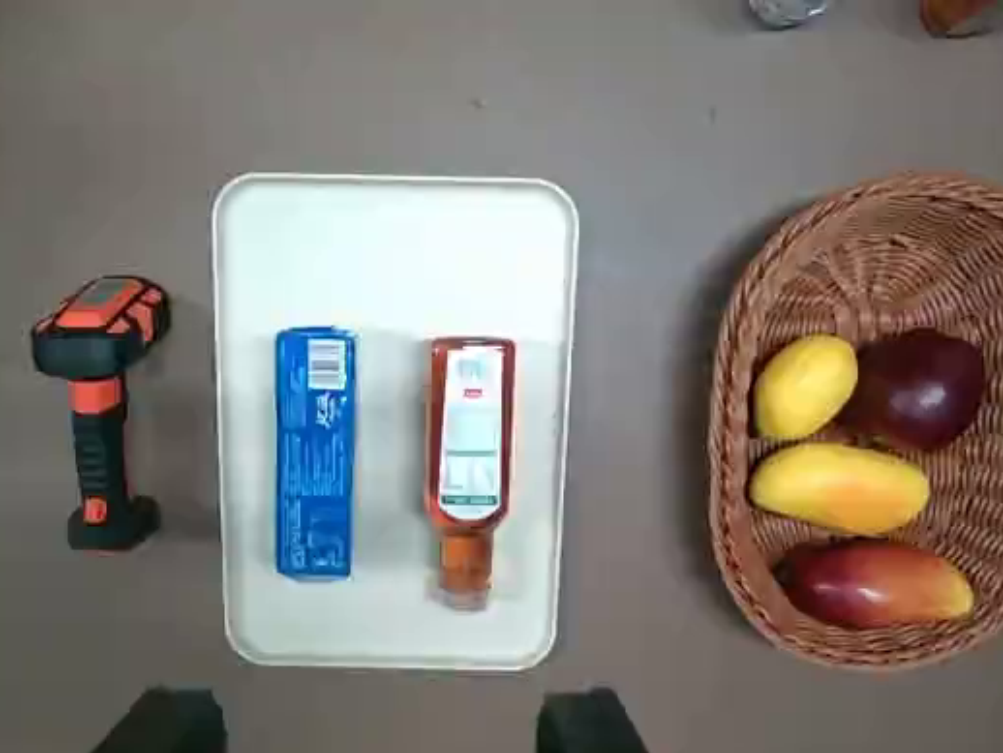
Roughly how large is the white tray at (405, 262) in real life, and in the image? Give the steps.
Real span ≈ 37.9 cm
Edges: (385, 667), (396, 179)
Apparent span = √((396 - 385)² + (667 - 179)²) = 488 px
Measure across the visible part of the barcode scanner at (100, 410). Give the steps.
Real span ≈ 19.1 cm
Edges: (100, 279), (100, 548)
Apparent span = 548 - 279 = 269 px
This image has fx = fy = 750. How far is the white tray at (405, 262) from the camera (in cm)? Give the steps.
Depth = focal length · real span / apparent span = 750 · 37.9 / 488 = 58.2 cm
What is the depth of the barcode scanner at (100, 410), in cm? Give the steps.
Depth = focal length · real span / apparent span = 750 · 19.1 / 269 = 53.3 cm
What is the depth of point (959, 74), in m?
0.523
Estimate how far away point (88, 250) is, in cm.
55.3
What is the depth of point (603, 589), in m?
0.600
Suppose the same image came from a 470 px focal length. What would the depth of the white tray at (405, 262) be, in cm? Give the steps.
Depth = focal length · real span / apparent span = 470 · 37.9 / 488 = 36.5 cm
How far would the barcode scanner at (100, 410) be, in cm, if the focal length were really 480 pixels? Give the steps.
Depth = focal length · real span / apparent span = 480 · 19.1 / 269 = 34.1 cm
